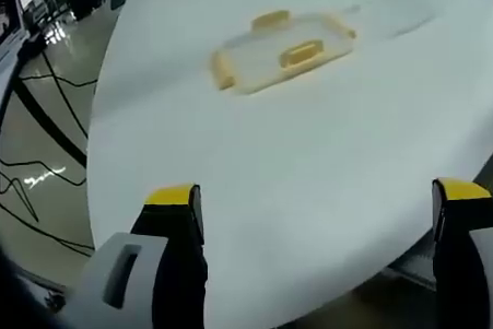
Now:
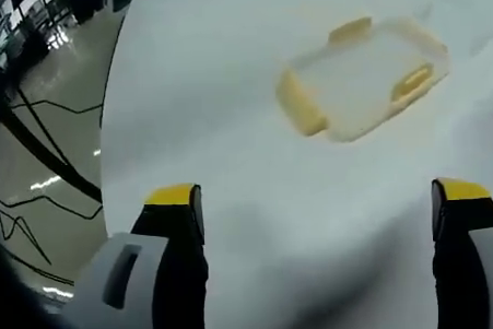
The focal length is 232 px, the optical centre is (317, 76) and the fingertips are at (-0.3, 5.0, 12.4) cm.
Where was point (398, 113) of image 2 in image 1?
[292, 77]
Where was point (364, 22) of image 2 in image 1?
[283, 14]
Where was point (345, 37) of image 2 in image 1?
[269, 26]
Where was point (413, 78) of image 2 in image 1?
[299, 50]
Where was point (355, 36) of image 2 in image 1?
[277, 25]
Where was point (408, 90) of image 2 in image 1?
[298, 60]
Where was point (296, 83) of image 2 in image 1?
[222, 56]
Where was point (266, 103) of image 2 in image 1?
[201, 70]
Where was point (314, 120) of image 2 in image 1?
[224, 79]
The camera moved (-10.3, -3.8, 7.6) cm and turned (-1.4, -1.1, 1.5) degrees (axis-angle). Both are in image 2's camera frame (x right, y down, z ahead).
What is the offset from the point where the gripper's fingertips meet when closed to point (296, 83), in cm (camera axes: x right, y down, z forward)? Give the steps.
In image 1: (222, 56)
Lens distortion: too large to triangulate
Depth ≈ 22.3 cm
Right of the camera = (x - centre x) · depth / focal length = (296 - 317) · 22.3 / 232 = -2.0 cm
Down from the camera = (y - centre y) · depth / focal length = (83 - 76) · 22.3 / 232 = 0.7 cm
From the fingertips = (right, down, depth) - fingertips = (-2.0, 0.7, 22.3) - (-0.3, 5.0, 12.4) = (-1.7, -4.3, 9.9) cm
Would the fingertips close on that exact spot? no
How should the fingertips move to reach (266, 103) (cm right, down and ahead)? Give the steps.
In image 1: (201, 70)
Lens distortion: too large to triangulate
Depth ≈ 21.7 cm
Right of the camera = (x - centre x) · depth / focal length = (266 - 317) · 21.7 / 232 = -4.8 cm
Down from the camera = (y - centre y) · depth / focal length = (103 - 76) · 21.7 / 232 = 2.5 cm
From the fingertips = (right, down, depth) - fingertips = (-4.8, 2.5, 21.7) - (-0.3, 5.0, 12.4) = (-4.5, -2.5, 9.3) cm
Would the fingertips close on that exact spot? no
